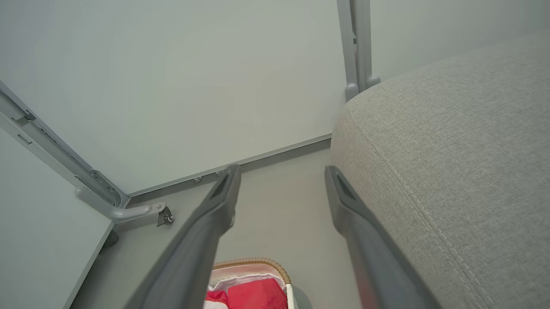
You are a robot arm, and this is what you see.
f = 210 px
What depth would a depth sensor at the camera report for the basket at pixel <253, 260>?
0.430 metres.
The seat at pixel <451, 149> vs pixel <476, 272>: how much deeper into the scene is the first?
0.063 metres.
Which sits in front relative to the camera, pixel <191, 91> or pixel <246, 146>?
Pixel <191, 91>.
